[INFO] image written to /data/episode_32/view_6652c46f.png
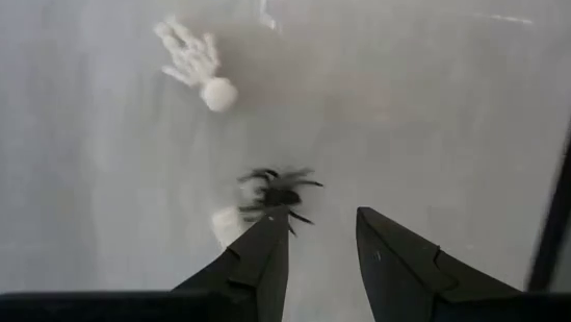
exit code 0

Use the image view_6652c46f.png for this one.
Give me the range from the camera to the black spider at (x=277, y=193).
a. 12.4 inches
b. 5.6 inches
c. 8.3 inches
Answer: b.
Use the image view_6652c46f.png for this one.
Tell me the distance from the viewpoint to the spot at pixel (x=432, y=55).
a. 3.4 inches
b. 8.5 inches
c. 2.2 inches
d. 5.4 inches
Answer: d.
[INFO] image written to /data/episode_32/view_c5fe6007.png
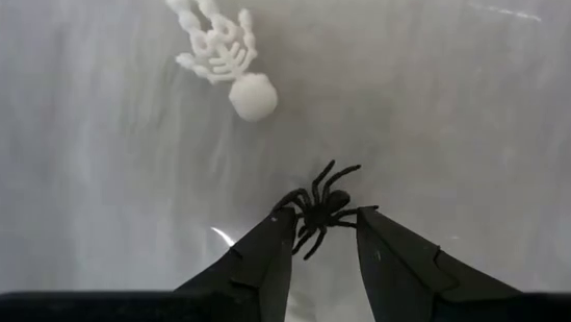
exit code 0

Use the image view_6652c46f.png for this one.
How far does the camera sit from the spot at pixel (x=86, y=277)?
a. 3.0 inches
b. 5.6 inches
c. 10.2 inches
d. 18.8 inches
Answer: b.
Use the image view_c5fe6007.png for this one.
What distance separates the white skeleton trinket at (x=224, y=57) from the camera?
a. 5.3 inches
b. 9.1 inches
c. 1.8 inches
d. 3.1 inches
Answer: d.
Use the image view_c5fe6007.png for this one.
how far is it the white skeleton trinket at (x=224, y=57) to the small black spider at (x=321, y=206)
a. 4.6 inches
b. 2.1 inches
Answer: b.
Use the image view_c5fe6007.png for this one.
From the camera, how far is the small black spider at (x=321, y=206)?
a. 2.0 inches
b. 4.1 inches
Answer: b.
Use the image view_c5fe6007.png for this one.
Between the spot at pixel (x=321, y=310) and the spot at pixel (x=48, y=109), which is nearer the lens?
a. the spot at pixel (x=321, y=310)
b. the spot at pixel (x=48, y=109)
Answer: b.
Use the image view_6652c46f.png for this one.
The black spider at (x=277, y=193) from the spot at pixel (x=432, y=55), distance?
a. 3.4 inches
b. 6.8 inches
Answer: a.
